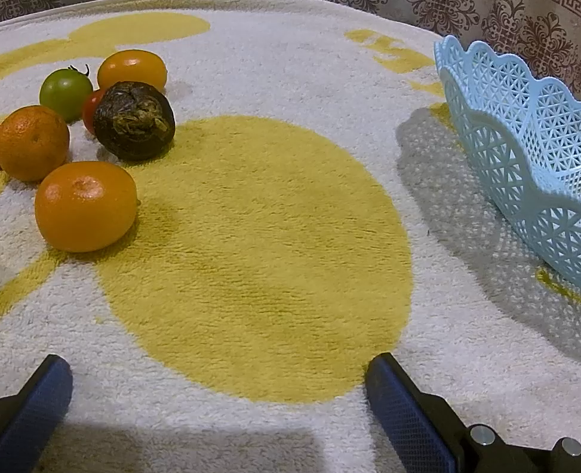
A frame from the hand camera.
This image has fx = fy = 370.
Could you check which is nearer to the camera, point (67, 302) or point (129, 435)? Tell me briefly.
Looks like point (129, 435).
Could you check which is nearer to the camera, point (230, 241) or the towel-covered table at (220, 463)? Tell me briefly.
Looks like the towel-covered table at (220, 463).
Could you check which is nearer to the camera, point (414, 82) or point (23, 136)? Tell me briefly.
Looks like point (23, 136).
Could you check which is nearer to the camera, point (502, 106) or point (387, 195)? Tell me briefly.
Looks like point (387, 195).
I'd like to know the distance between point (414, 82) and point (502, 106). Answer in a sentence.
I'd say 7.2cm.
